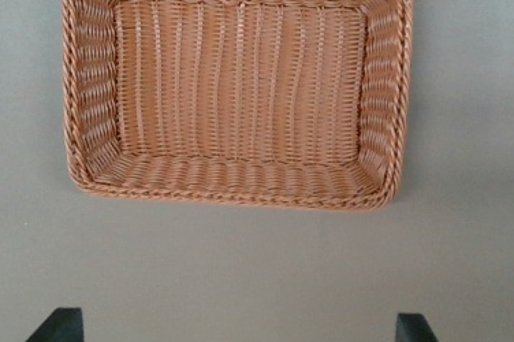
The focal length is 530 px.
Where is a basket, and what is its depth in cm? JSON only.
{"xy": [231, 80], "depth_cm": 58.8}
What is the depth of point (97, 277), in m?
0.63
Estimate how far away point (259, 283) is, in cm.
62.9
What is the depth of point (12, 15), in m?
0.58
